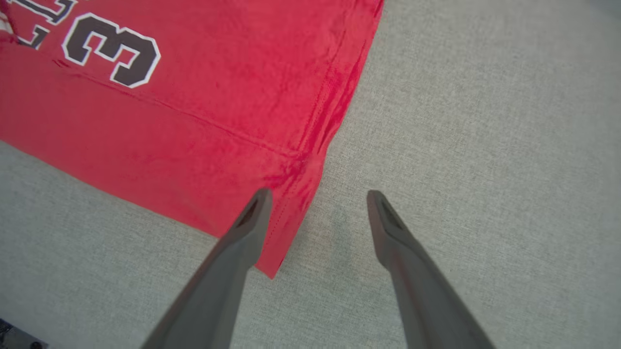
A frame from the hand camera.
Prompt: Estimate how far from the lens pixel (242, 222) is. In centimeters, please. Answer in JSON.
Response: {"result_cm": 8.6}

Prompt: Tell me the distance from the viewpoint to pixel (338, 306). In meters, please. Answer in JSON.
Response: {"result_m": 0.176}

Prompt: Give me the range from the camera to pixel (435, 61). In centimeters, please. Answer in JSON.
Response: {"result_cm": 19.5}

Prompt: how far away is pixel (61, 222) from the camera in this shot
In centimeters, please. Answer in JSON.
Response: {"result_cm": 18.0}

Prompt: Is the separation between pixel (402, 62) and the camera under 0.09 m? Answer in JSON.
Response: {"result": false}

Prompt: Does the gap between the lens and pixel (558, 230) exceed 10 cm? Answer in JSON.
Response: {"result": true}

